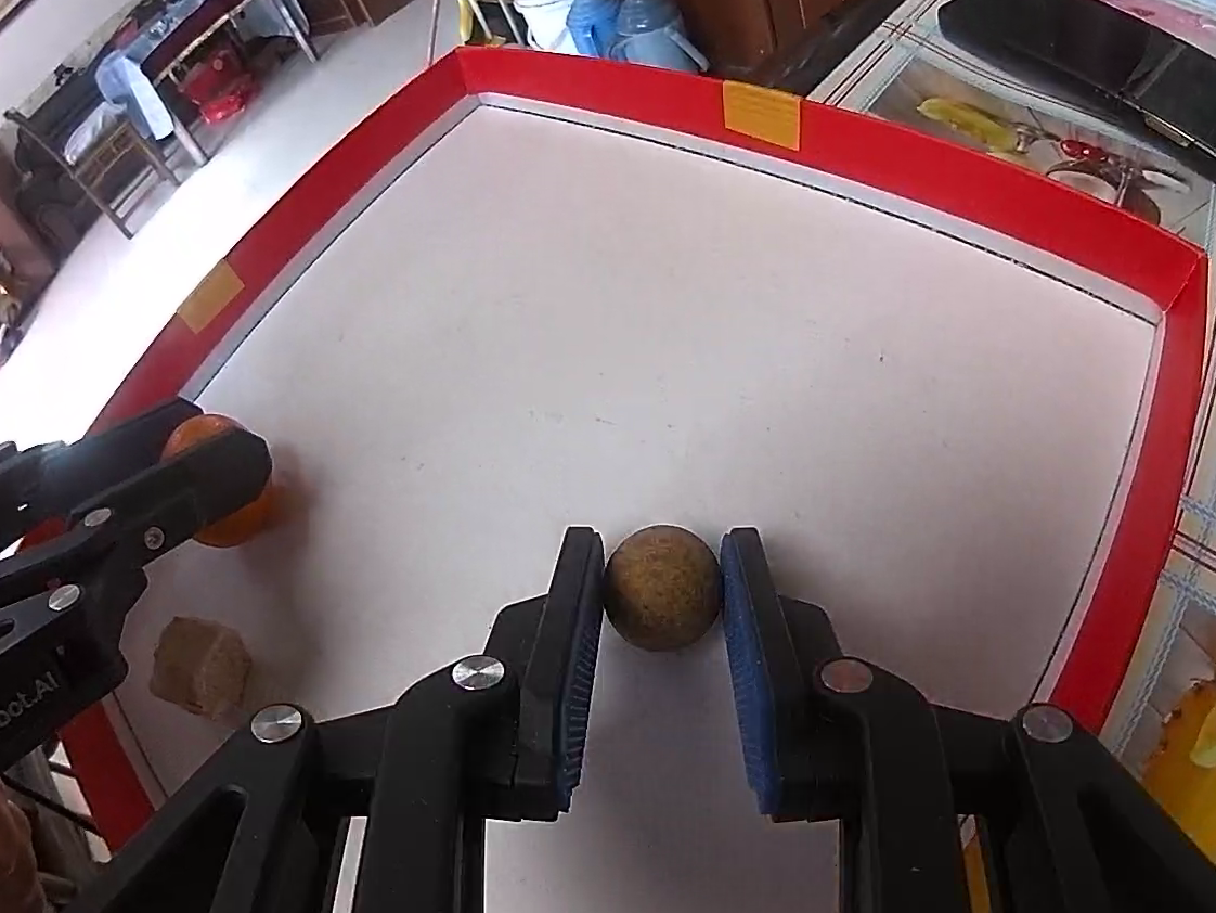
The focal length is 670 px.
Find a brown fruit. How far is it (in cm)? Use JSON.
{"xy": [661, 579], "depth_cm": 11.0}
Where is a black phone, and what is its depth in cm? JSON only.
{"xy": [1089, 55], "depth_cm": 19.0}
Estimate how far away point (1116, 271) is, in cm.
13.3
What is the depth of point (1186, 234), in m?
0.15
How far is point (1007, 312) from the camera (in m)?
0.15
